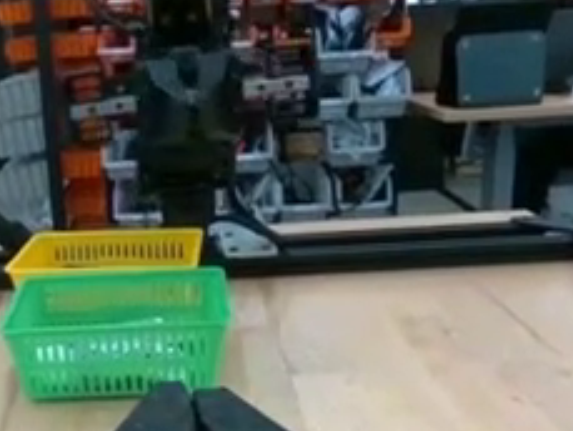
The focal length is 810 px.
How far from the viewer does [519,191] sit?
2.50m

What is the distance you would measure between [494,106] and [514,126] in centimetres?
18.0

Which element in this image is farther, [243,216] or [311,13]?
[311,13]

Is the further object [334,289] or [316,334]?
[334,289]

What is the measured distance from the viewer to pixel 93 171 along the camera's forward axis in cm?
233.0

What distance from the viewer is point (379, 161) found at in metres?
2.51

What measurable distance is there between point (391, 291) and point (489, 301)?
0.07m

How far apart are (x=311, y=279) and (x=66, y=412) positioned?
0.30m

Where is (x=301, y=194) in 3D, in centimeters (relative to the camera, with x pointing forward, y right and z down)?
(255.0, 3.3, -6.0)

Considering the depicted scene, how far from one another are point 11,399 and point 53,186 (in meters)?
1.85

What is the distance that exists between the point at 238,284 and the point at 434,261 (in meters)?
0.18

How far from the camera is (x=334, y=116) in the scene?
2.47 m

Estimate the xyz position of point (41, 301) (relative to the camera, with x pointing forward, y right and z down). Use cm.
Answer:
(59.5, -18.2, 6.4)

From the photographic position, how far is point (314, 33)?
2.43m

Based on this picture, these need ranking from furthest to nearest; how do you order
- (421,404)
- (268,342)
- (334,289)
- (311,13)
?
(311,13) → (334,289) → (268,342) → (421,404)

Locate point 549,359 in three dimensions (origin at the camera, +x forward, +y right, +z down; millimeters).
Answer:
(597, 171, 98)

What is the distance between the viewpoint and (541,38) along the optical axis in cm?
220.0

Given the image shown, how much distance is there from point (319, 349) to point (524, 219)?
0.34m

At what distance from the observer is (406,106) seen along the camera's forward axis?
240.3 centimetres

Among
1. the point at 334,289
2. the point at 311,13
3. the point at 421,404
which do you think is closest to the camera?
the point at 421,404

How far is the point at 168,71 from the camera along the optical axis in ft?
1.89

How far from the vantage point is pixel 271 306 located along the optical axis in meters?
0.69

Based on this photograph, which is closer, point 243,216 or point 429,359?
point 429,359
